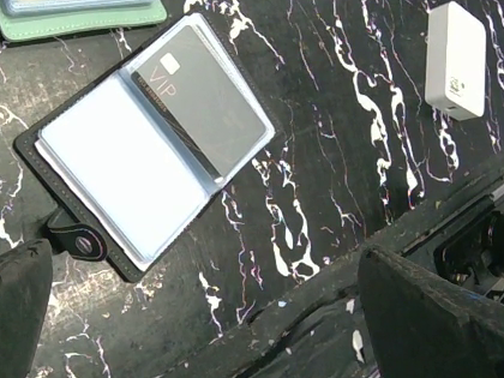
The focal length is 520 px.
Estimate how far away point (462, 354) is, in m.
0.09
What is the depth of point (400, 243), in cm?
45.5
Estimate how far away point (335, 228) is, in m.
0.41
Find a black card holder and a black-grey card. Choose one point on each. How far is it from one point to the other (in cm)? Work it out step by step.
Black card holder: at (73, 228), depth ≈ 27.5 cm
Black-grey card: at (184, 81), depth ≈ 31.3 cm
Offset in the image plane ≈ 10.3 cm
Depth offset = 31.3 - 27.5 = 3.8 cm
Distance = sqrt(offset in the image plane^2 + depth offset^2) = sqrt(10.3^2 + 3.8^2) = 11.0 cm
